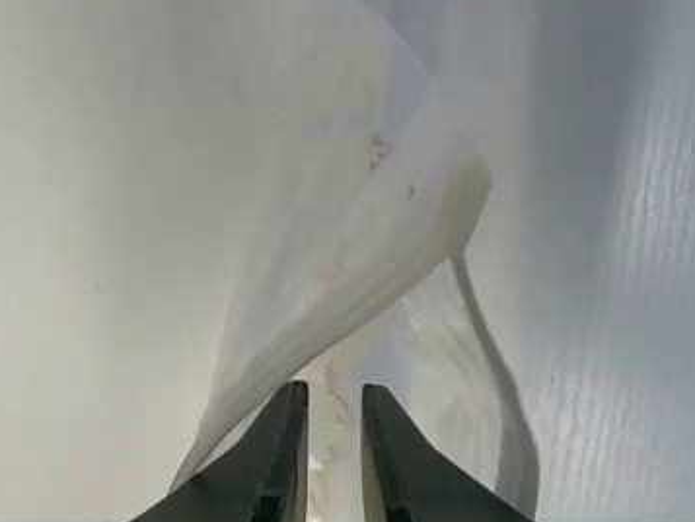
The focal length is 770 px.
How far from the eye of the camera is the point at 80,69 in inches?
9.40

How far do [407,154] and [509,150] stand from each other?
0.091 ft

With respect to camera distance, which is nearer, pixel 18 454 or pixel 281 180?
pixel 281 180

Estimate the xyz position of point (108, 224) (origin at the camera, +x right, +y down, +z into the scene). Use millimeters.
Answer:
(-78, -12, 249)

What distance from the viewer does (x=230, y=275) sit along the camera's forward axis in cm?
24.1

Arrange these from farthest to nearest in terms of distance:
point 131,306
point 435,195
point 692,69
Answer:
point 131,306 > point 435,195 > point 692,69

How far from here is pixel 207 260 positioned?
0.242 m

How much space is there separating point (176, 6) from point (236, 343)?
10.4 centimetres

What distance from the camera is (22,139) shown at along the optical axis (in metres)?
0.250

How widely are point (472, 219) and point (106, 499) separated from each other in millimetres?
170

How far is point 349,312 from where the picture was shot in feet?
0.758

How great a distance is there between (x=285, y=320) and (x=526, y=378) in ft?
0.246

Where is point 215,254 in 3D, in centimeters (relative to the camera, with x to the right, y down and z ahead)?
(-4.2, -0.2, 24.1)

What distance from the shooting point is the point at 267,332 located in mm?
240

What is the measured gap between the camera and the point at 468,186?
0.214 m

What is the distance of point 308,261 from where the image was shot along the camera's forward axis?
0.757 feet

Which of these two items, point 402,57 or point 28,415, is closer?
point 402,57

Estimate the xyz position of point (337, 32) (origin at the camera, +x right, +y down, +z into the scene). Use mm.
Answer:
(-3, -63, 215)

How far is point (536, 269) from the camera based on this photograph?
21.4cm

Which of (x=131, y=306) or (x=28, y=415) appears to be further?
(x=28, y=415)

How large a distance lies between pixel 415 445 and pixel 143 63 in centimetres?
16.8

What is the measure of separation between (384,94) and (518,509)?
0.130 meters

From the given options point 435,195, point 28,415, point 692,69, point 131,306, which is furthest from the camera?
point 28,415
